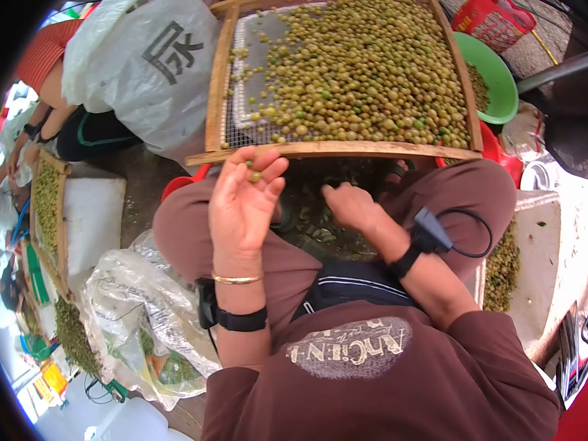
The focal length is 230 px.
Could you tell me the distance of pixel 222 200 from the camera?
0.23 m

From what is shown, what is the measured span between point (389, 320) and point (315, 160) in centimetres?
52.6

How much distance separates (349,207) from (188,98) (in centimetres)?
44.0

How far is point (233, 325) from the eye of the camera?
10.07 inches

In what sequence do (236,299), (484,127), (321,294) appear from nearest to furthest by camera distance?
(236,299)
(321,294)
(484,127)

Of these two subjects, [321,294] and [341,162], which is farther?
[341,162]

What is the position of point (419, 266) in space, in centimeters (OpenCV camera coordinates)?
(16.7, 6.1, 26.7)

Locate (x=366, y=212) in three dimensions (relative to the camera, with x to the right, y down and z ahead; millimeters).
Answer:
(104, -12, 315)

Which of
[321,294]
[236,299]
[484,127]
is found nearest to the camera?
[236,299]

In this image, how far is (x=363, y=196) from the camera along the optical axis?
34.7cm

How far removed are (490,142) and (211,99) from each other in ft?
2.58

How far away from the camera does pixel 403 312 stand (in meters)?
0.23

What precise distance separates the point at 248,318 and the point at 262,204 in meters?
0.14

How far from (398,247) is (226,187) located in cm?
23.2

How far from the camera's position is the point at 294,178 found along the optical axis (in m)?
0.68

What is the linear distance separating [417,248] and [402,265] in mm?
31

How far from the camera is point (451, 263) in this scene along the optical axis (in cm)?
27.5

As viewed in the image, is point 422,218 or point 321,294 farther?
point 321,294

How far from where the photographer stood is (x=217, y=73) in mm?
385

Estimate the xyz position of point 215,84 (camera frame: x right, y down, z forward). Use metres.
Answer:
(-0.169, -0.278, 0.385)

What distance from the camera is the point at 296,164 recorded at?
2.211 ft

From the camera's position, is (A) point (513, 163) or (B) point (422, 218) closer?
(B) point (422, 218)

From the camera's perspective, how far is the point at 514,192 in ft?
0.73
